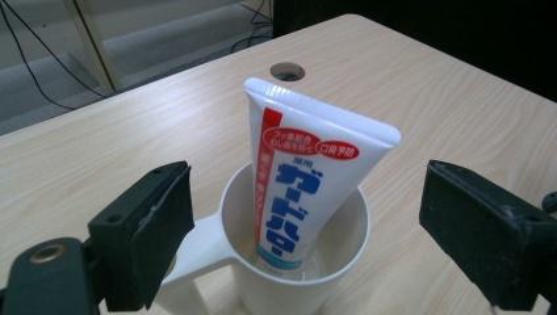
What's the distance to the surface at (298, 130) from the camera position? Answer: 0.108 meters from the camera.
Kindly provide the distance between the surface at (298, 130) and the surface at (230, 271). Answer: Just about 0.150 meters.
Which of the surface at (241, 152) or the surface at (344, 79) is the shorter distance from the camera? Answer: Pretty sure it's the surface at (241, 152).
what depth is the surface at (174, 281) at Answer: It's 0.116 meters away.
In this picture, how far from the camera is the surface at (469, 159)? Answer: 0.309 meters, roughly.
